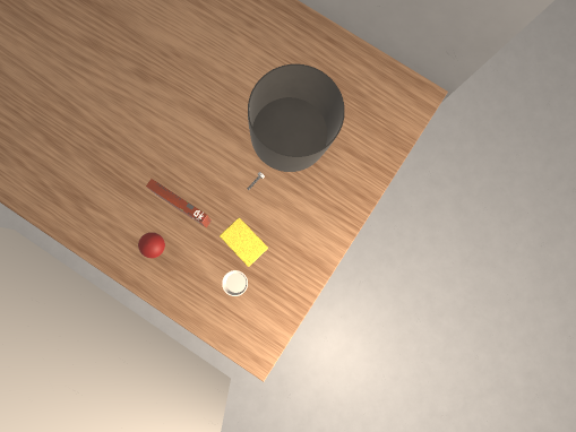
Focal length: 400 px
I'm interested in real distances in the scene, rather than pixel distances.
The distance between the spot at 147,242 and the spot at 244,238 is 24.3 cm.
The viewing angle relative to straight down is 10 degrees.
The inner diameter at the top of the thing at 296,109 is 21.8 cm.
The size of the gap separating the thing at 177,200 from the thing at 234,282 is 13.3 cm.
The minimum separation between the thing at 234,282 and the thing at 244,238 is 2.3 cm.
